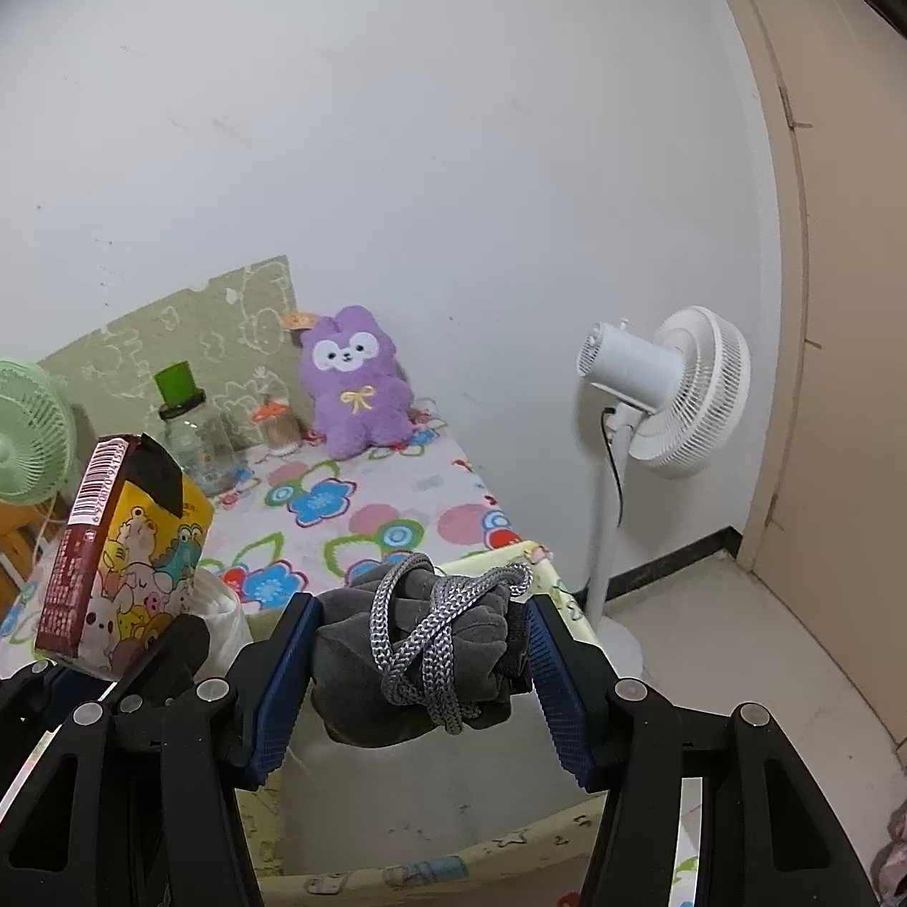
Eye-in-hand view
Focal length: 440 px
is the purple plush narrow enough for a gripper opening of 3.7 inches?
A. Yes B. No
B.
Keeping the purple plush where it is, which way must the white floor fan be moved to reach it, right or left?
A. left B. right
A.
